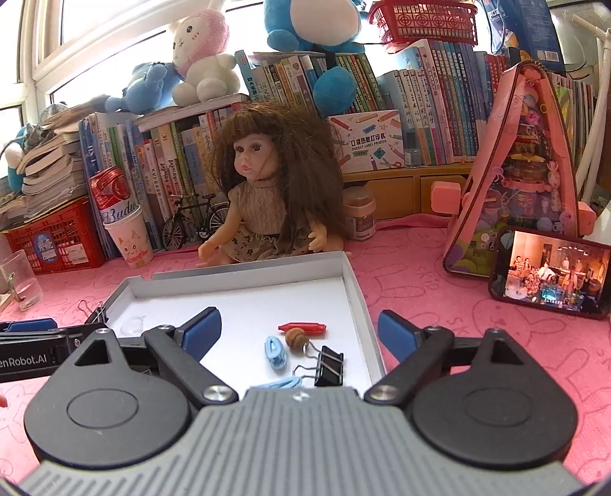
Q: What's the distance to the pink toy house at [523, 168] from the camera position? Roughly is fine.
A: About 23 centimetres
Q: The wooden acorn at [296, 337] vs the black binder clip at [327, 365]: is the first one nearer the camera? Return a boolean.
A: False
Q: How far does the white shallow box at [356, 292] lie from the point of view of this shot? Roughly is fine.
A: About 27 centimetres
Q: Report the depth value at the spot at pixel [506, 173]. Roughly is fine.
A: About 24 centimetres
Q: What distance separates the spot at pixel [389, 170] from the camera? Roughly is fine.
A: About 44 centimetres
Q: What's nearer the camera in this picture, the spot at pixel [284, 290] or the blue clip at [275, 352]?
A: The blue clip at [275, 352]
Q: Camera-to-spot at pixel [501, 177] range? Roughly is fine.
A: About 24 centimetres
